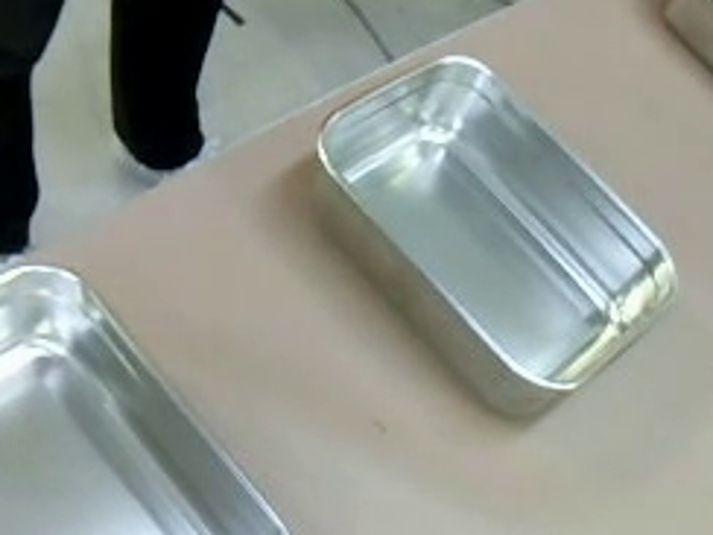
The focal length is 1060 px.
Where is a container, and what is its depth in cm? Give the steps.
Position in the image: (515, 261)
Opposite edges: (363, 99), (609, 362)
Size in pixels = √((609 − 363)² + (362 − 99)²) = 360 px
Physical size ≈ 19.0 cm
Depth = focal length × physical size / size in pixels = 1060 × 19.0 / 360 = 55.9 cm
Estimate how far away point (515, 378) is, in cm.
50.1
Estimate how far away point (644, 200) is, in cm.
64.7
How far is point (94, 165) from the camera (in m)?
1.52
